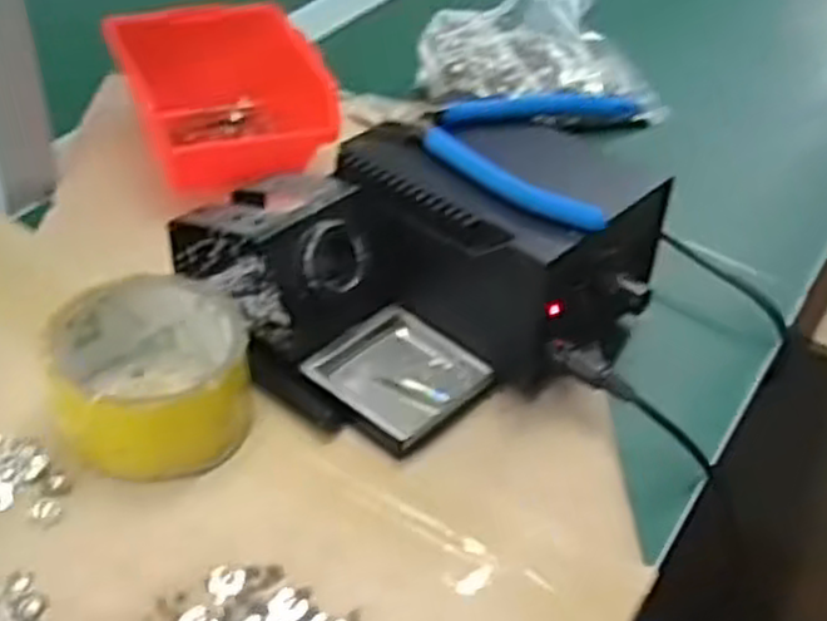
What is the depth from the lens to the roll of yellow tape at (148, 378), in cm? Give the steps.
Edge pixels: (46, 378), (251, 378)
Physical size across the view ≈ 9.2 cm
Apparent size = 251 − 46 = 205 px
Focal length ≈ 970 px
Depth = focal length × physical size / apparent size = 970 × 9.2 / 205 = 43.5 cm
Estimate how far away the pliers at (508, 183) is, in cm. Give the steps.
Edge pixels: (422, 125), (643, 123)
Physical size across the view ≈ 11.3 cm
Apparent size = √((643 − 422)² + (125 − 123)²) = 221 px
Depth = focal length × physical size / apparent size = 970 × 11.3 / 221 = 49.6 cm
